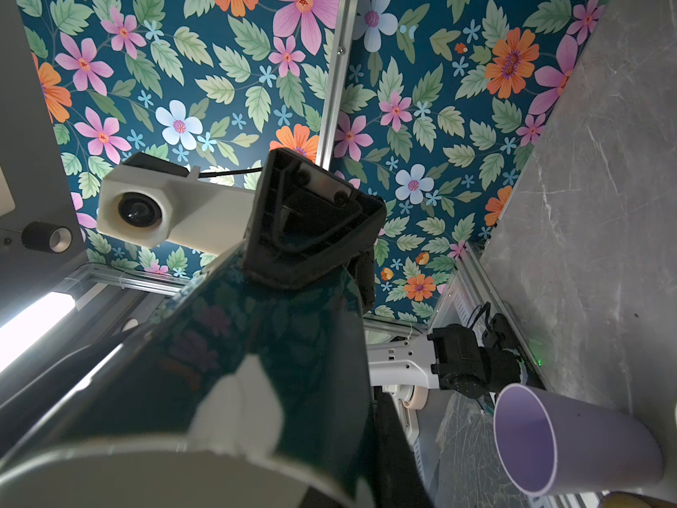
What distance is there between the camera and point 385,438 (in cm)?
7.2

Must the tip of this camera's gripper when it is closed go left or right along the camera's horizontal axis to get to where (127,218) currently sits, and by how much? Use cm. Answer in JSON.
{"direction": "left", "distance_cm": 12.8}

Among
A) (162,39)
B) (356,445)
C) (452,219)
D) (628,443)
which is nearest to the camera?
(356,445)

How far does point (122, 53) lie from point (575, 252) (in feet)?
2.701

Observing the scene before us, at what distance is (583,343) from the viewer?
344mm

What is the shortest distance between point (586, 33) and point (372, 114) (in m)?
0.399

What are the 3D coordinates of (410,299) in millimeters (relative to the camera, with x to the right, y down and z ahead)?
(210, 121, 803)

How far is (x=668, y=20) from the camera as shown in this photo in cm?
29.3

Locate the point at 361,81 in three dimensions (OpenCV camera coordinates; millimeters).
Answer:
(48, -312, 536)

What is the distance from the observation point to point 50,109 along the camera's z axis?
615 mm

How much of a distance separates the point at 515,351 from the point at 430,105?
45.2 cm

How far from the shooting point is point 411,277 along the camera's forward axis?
0.763 metres

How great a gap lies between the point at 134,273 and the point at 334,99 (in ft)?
2.201

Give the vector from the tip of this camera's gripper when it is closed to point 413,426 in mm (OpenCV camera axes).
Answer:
(199, 388, 669)

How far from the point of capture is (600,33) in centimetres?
38.6

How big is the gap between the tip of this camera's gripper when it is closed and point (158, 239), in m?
0.155

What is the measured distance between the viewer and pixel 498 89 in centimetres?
51.8

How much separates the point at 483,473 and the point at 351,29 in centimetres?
74.9

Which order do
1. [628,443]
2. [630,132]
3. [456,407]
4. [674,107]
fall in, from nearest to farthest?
[628,443] < [674,107] < [630,132] < [456,407]

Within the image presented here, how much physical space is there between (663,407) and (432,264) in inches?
19.77

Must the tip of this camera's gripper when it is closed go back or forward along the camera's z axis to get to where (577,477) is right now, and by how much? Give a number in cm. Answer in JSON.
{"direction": "forward", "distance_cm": 13.3}

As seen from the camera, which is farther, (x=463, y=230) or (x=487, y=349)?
(x=463, y=230)

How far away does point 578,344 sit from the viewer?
0.351 m

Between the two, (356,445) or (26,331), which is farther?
(26,331)

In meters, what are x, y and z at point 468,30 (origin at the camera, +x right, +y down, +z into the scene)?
(0.232, -0.374, 0.477)

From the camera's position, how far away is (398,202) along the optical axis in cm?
65.8

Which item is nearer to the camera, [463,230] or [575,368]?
[575,368]
